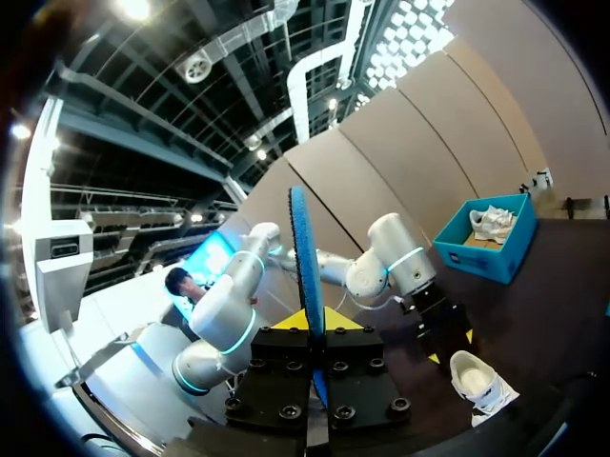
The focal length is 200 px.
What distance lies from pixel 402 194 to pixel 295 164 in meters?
1.12

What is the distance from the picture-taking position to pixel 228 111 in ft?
13.52

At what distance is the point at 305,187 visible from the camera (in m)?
1.68

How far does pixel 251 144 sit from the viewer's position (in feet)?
17.62

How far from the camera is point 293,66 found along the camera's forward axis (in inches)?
131.48

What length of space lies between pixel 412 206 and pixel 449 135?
883 mm

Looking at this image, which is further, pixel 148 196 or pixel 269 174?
pixel 148 196

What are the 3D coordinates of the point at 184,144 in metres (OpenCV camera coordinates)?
(-3.486, -2.353, 3.986)

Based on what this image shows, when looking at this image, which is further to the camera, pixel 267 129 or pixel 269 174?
pixel 267 129

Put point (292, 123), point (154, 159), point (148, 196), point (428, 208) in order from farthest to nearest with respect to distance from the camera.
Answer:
point (292, 123)
point (148, 196)
point (154, 159)
point (428, 208)

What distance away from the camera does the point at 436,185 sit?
5.810 feet

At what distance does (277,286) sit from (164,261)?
518.9 cm

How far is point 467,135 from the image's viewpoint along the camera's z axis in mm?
1405

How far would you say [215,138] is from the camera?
470.5cm

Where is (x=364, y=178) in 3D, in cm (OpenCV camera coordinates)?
(45.0, -54.4, 186.4)

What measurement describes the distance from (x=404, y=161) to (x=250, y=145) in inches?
197.81

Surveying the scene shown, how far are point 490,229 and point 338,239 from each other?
1285 mm

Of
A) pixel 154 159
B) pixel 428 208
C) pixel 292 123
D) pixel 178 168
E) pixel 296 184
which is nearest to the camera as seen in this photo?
pixel 296 184

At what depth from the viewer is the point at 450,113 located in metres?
1.40

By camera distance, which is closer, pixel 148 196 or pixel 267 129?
pixel 148 196

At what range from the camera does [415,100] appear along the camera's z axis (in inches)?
60.82

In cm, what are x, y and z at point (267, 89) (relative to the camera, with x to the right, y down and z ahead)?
(-132.2, -375.6, 410.2)

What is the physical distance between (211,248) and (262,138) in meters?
5.06
